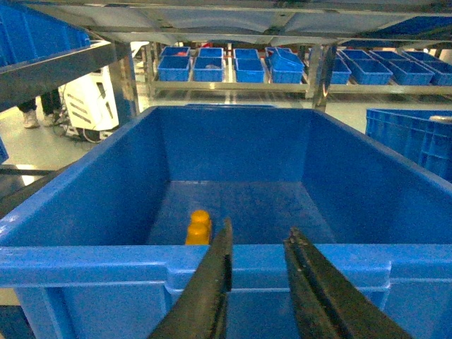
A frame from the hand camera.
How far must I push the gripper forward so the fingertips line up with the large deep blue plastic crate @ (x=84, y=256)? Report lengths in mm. about 34mm
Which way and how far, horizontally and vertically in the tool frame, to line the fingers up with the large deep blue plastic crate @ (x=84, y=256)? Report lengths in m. left by 0.09m, down by 0.04m
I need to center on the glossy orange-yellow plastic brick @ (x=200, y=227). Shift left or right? left
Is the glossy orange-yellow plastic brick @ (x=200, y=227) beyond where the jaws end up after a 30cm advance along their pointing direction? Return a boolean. false
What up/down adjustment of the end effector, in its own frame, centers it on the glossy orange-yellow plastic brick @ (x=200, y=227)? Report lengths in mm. down by 186mm
